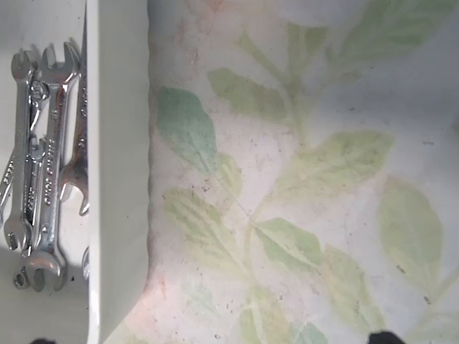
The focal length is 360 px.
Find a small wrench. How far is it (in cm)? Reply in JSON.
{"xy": [55, 73], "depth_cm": 22.9}
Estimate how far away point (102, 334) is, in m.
0.156
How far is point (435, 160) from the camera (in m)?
0.163
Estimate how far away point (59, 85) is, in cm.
23.0
